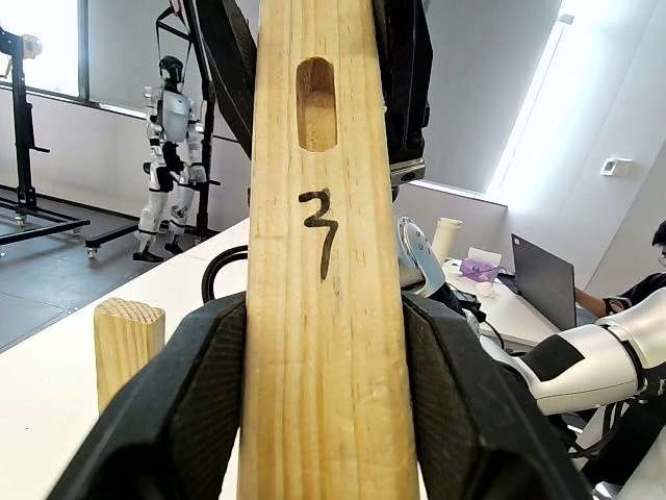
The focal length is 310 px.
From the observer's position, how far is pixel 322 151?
0.10 m

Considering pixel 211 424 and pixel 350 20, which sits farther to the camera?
pixel 350 20

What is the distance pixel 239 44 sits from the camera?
11.4 centimetres

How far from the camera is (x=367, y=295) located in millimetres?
83

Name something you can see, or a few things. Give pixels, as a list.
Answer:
- laptop (542, 277)
- mounted leg (130, 331)

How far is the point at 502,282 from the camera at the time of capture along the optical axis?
113.0 centimetres

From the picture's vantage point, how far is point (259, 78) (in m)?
0.11

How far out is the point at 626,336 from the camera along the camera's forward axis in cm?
31.0

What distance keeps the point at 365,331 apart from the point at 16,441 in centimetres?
46.4

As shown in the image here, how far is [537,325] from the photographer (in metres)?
0.87

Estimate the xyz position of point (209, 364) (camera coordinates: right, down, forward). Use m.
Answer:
(-0.025, 0.019, 0.065)

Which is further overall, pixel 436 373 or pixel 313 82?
pixel 313 82

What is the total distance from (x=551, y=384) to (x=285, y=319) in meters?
0.33

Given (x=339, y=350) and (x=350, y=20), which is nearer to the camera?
(x=339, y=350)

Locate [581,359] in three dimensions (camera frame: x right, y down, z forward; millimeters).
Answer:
(240, 84, 306)

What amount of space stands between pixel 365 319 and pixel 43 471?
42.8cm

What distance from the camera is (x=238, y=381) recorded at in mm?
79

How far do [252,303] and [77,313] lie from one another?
2.047ft
